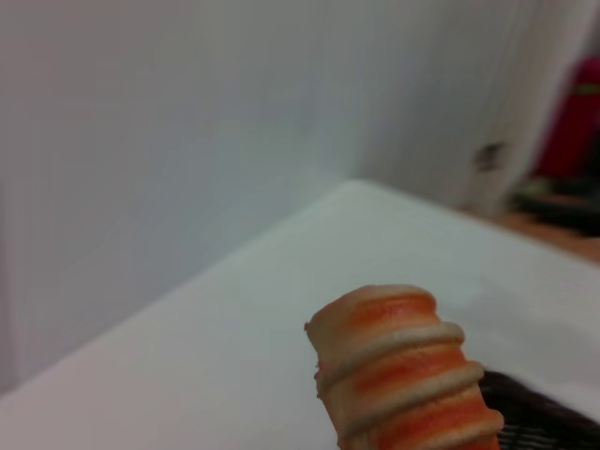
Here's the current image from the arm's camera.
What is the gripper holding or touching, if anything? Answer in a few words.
Nothing that can be clearly seen

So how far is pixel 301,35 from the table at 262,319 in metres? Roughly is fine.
0.30 meters

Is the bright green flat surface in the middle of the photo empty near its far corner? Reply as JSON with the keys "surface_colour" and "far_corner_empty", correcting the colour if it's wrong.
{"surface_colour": "white, not bright green", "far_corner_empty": true}

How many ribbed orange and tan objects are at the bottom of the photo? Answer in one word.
One

